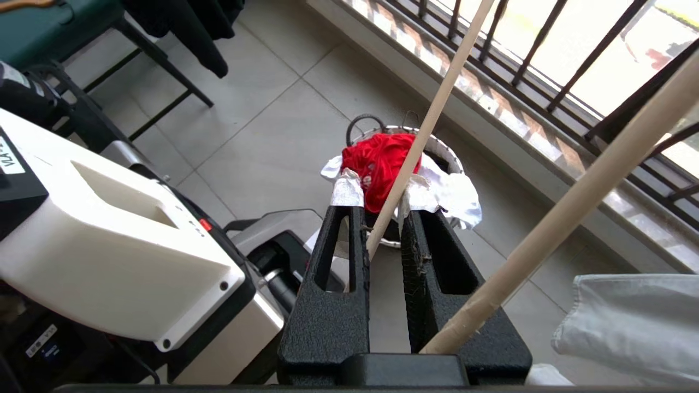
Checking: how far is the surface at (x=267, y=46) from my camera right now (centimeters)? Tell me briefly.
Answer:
Along the camera's viewing axis, the surface at (x=267, y=46) is 169.6 cm out.
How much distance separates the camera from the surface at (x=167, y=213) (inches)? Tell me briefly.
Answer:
Along the camera's viewing axis, the surface at (x=167, y=213) is 17.8 in out.
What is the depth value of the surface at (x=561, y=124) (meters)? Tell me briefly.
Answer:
Looking through the camera, the surface at (x=561, y=124) is about 1.024 m away.
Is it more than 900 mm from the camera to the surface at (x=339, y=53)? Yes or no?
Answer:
yes
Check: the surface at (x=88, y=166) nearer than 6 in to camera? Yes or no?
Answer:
no
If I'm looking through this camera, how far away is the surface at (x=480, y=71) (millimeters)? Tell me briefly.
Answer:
Along the camera's viewing axis, the surface at (x=480, y=71) is 1136 mm out.
